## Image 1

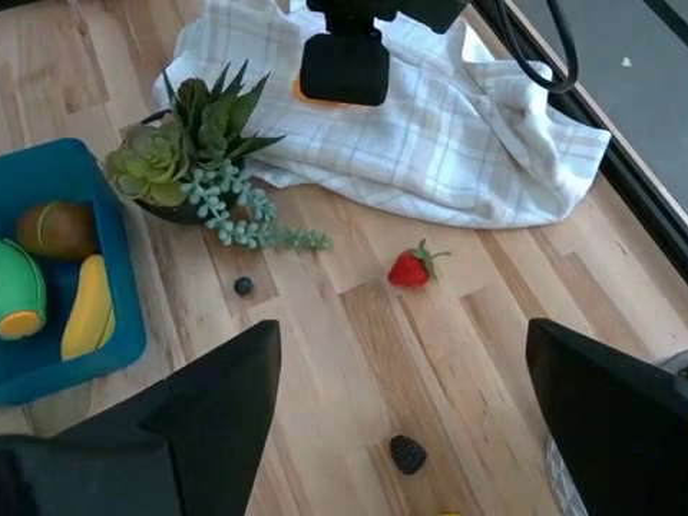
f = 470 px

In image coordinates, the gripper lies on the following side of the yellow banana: right.
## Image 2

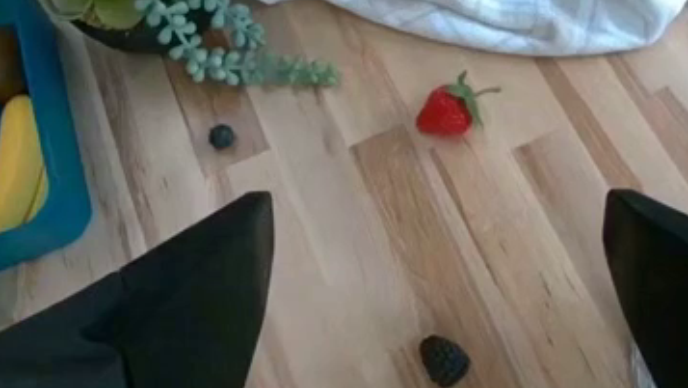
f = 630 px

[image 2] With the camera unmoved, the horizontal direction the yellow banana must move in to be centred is right.
